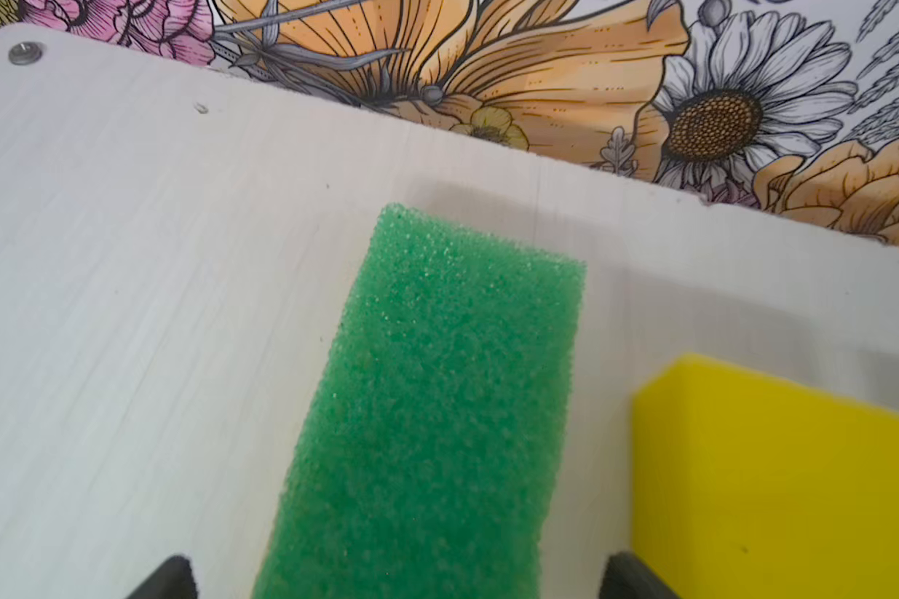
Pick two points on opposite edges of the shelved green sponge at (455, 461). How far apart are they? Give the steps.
True span ≈ 6.4 cm
Opposite edges: (309, 414), (552, 493)
Span in the image = √((552 − 309)² + (493 − 414)²) = 256 px
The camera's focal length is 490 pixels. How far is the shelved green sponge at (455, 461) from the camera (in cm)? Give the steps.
Depth = focal length × true span ÷ span in the image = 490 × 6.4 ÷ 256 = 12.2 cm
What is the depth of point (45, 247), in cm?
16.3
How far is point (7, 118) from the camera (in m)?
0.187
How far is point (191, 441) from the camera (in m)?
0.138
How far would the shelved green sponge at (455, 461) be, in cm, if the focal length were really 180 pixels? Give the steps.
Depth = focal length × true span ÷ span in the image = 180 × 6.4 ÷ 256 = 4.5 cm
